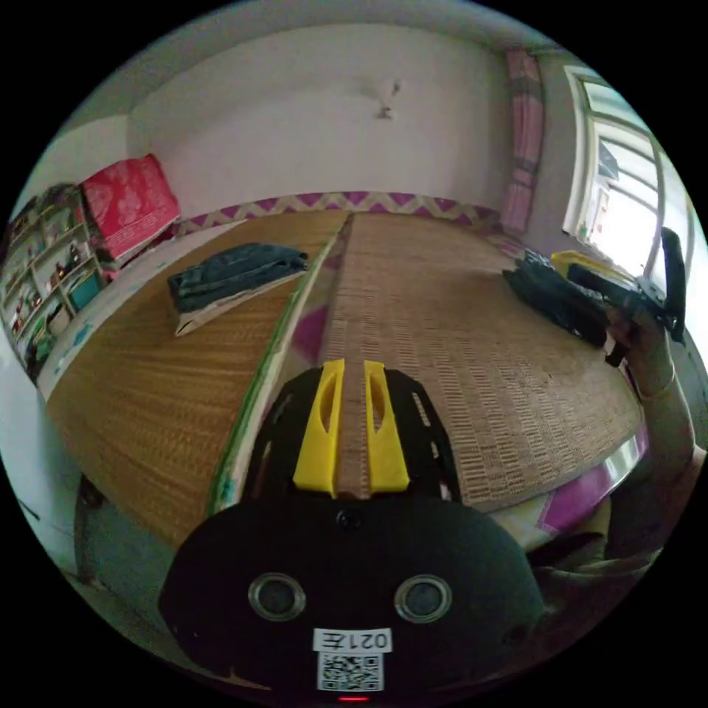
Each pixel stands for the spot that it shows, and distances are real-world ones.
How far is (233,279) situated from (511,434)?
786mm

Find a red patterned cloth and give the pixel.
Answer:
(129, 200)

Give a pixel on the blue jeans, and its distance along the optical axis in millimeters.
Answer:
[235, 274], 544 millimeters

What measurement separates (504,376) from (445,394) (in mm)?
166

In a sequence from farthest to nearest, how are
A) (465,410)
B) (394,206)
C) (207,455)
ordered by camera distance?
(394,206) > (465,410) > (207,455)

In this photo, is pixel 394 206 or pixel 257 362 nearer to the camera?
pixel 257 362

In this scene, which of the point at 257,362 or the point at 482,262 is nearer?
the point at 257,362

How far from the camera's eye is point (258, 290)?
58.9cm

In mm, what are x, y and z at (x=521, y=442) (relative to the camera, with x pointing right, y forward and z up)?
(294, 290, -149)

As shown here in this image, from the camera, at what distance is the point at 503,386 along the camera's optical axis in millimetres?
377

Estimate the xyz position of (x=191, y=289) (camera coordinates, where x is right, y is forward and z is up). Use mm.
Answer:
(-477, 460, 203)

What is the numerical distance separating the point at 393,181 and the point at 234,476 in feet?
8.005

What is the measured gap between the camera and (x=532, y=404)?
344mm

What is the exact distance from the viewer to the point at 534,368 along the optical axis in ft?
1.352

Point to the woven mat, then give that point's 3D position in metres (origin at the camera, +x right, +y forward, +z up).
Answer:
[456, 354], at (0.223, 0.440, 0.014)

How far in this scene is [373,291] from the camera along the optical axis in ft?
2.020

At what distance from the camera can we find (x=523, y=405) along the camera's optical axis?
0.343 m

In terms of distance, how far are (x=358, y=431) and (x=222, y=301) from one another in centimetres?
53.6

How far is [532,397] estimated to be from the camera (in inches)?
13.98

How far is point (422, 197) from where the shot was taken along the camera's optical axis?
1.689m
